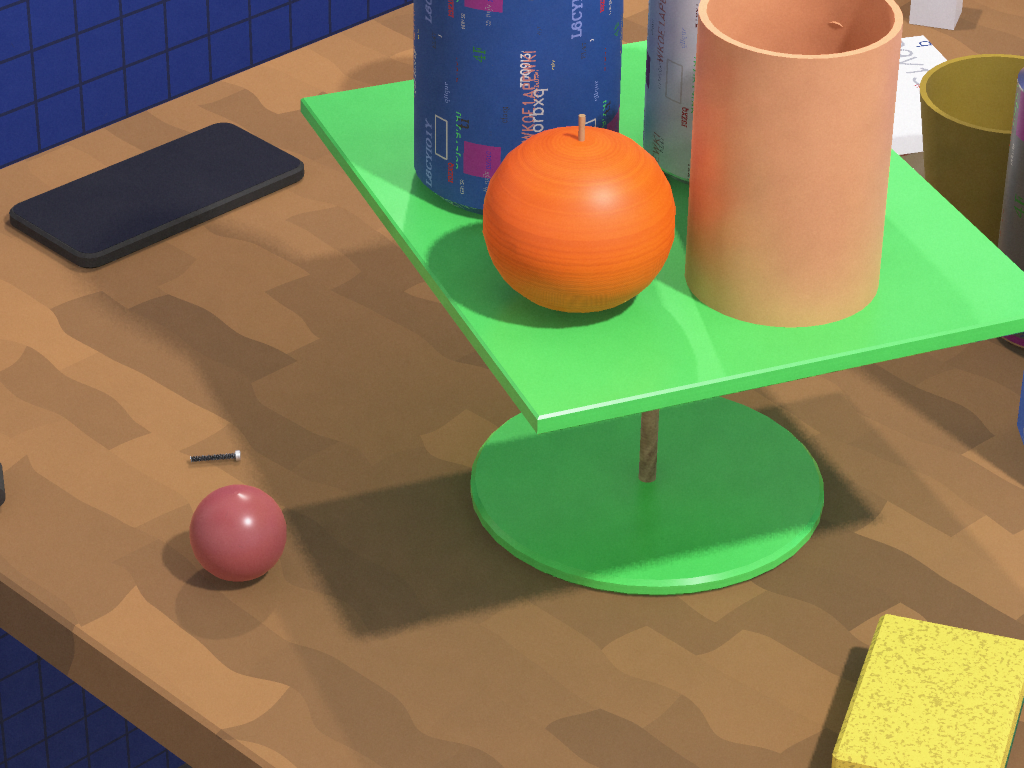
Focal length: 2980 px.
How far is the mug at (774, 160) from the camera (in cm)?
109.9
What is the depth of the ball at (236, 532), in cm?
119.2
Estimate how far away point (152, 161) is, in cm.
151.3
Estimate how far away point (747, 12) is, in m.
1.125
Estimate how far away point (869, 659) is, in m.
1.146
